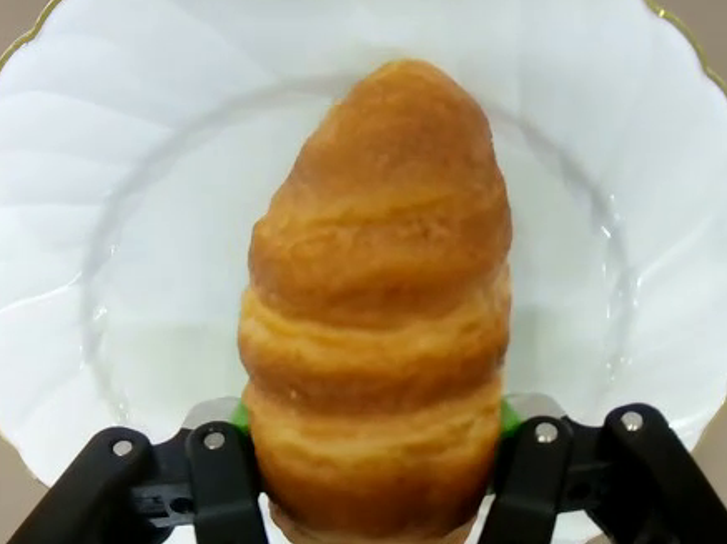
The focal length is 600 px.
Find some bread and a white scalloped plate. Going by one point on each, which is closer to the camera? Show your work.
Bread: pixel (376, 301), depth: about 9.5 cm
White scalloped plate: pixel (137, 130), depth: about 11.7 cm
Comparison: 9.5 < 11.7
Closer to the camera: bread
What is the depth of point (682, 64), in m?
0.105
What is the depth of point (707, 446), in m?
0.166
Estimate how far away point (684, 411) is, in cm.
14.1
